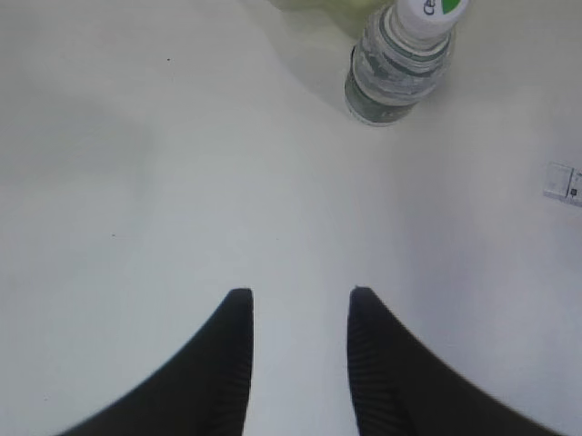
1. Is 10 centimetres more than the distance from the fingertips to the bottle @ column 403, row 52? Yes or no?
no
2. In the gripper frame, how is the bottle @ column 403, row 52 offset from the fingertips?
5.8 centimetres to the right, then 6.5 centimetres up, then 16.4 centimetres forward
